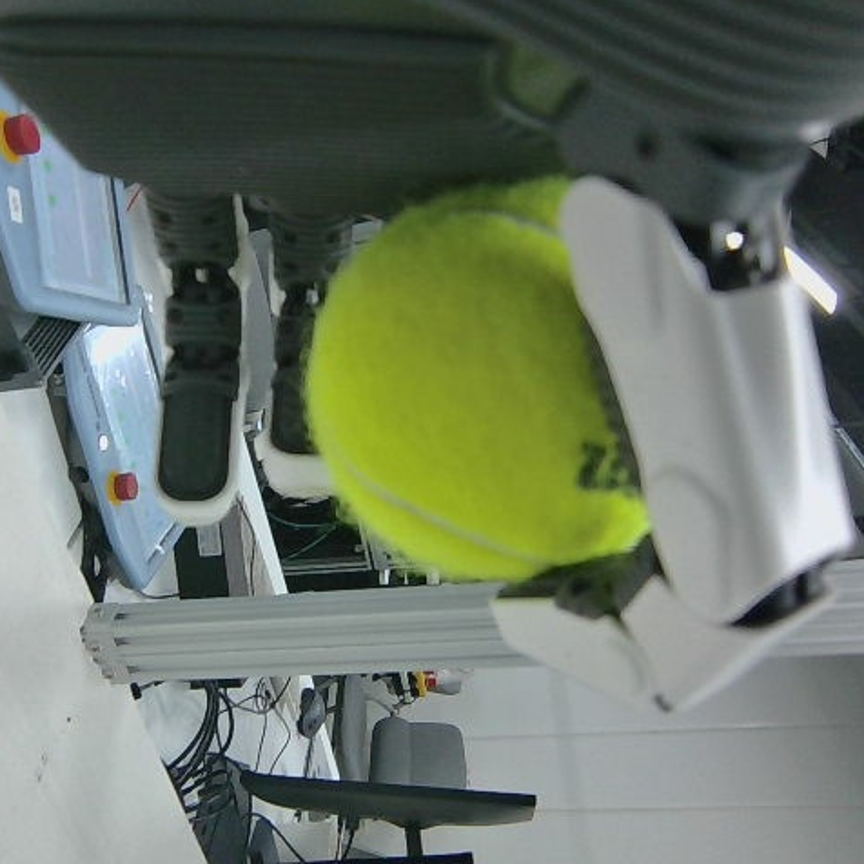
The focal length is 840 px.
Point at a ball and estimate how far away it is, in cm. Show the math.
Pixel: (478, 382)
Edge pixels: (416, 210), (503, 579)
Apparent size = sqrt((503 - 416)^2 + (579 - 210)^2) = 379 px
Real size: about 5.0 cm
Depth = focal length * real size / apparent size = 840 * 5.0 / 379 = 11.1 cm
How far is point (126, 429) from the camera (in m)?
0.898
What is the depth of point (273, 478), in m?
0.191
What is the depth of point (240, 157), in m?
0.092
